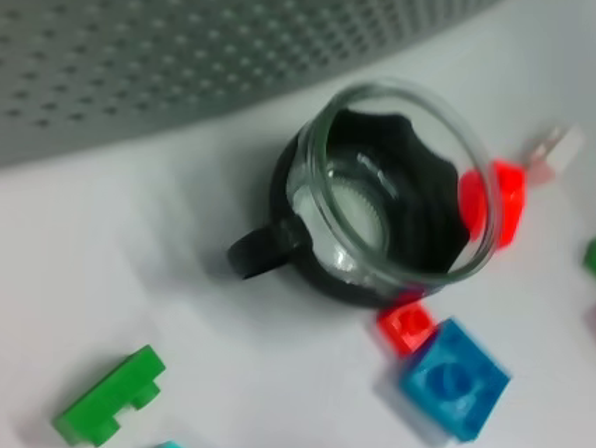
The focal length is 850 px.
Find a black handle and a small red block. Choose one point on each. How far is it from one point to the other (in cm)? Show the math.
Black handle: pixel (267, 248), depth ≈ 27.1 cm
Small red block: pixel (407, 325), depth ≈ 30.9 cm
Gap across the image ≈ 5.8 cm
Depth gap = 30.9 − 27.1 = 3.8 cm
Total distance = √(gap across the image² + depth gap²) = √(5.8² + 3.8²) = 6.9 cm
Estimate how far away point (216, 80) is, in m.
0.267
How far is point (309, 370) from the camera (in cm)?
29.5
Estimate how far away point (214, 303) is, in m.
0.289
